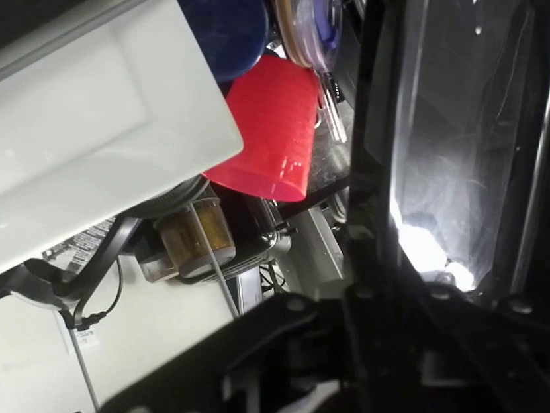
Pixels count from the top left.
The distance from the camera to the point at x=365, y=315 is one hundred thirteen millimetres.
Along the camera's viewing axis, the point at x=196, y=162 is two hundred twenty-eight millimetres out.
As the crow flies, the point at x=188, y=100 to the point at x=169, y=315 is nine hundred twenty-six millimetres.
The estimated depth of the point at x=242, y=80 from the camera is three hundred twenty-six millimetres.
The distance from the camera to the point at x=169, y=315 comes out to one thousand eighty-nine millimetres.
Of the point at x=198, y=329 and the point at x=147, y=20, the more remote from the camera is the point at x=198, y=329.
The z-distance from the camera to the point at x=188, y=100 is two hundred thirty-four millimetres.
